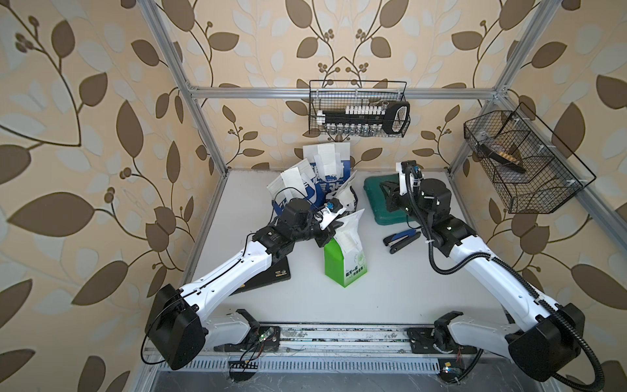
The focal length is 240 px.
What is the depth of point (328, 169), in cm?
101.9
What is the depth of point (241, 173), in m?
1.23
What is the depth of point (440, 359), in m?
0.71
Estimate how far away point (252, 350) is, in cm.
72.8
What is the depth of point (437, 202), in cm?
52.5
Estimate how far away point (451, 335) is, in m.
0.64
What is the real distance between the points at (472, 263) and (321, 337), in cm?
52.2
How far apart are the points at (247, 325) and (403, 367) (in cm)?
47.7
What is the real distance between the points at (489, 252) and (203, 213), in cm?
108.1
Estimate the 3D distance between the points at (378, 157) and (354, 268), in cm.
61.3
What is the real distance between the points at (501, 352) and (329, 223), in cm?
46.3
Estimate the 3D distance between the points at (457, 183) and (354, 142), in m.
0.57
